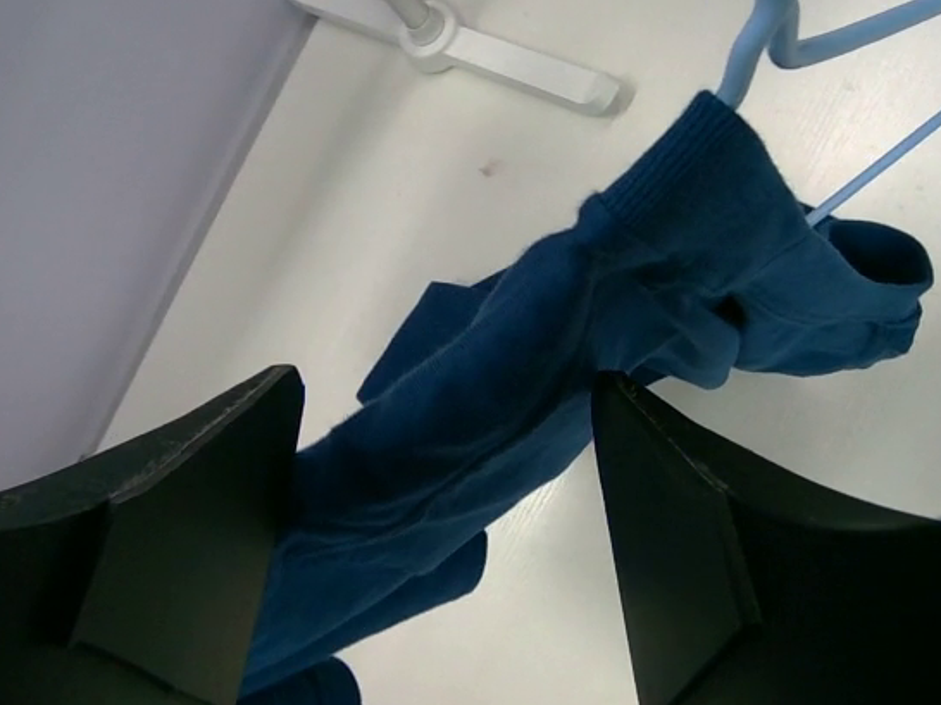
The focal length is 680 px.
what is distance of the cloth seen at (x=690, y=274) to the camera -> about 15.0 cm
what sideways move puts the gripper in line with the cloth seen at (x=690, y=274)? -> 5.5 cm to the right
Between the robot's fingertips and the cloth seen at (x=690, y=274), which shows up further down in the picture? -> the robot's fingertips
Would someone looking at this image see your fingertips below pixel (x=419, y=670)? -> no
